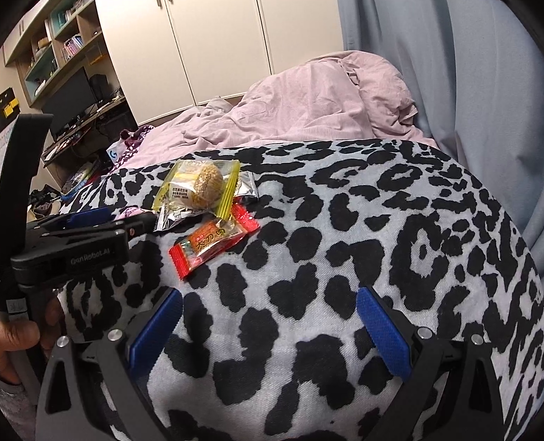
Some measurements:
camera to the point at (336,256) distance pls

13.4 centimeters

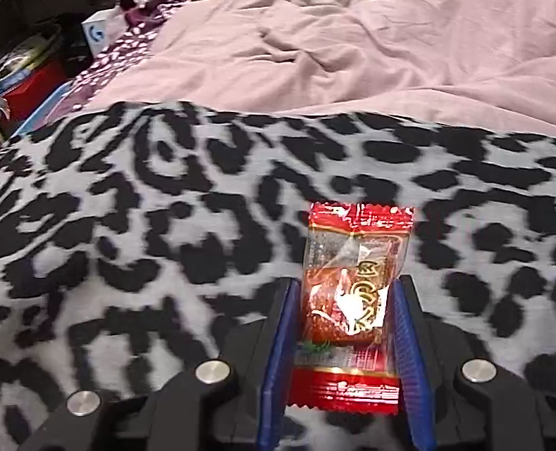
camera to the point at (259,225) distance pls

23.4 centimeters

